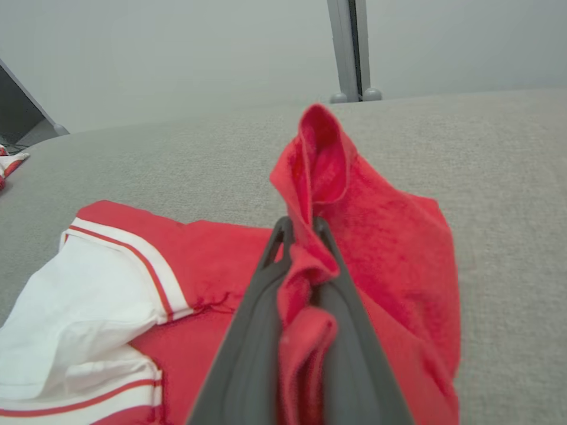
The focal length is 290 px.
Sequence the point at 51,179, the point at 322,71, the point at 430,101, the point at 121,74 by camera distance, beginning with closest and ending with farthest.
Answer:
the point at 430,101 < the point at 51,179 < the point at 322,71 < the point at 121,74

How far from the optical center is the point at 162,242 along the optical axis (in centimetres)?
21.7

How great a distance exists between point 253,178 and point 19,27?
0.915 metres

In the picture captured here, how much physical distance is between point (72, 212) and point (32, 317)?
0.462 feet

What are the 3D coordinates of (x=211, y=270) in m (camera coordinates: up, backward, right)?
(-0.037, -0.187, -0.046)

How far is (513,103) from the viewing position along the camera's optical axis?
256mm

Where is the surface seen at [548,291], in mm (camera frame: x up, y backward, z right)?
(-41, -134, 136)

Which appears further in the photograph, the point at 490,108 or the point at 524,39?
the point at 524,39

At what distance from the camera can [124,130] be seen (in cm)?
46.2

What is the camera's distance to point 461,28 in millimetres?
452

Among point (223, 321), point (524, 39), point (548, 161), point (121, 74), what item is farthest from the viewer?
point (121, 74)

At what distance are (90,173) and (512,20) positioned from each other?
2.163 feet

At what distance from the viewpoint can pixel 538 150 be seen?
7.87 inches

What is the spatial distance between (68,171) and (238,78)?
404 mm

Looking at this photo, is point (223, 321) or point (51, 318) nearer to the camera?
point (223, 321)

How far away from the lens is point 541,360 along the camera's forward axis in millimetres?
118

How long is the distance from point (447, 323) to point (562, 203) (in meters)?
0.123

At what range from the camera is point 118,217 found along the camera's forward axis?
25.0 centimetres

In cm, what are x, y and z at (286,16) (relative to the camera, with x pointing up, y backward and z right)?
(36.6, -52.7, 0.6)

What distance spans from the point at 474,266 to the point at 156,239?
0.212 metres

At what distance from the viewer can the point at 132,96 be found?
797mm

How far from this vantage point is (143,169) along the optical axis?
13.10 inches

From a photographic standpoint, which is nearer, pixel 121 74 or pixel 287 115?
pixel 287 115
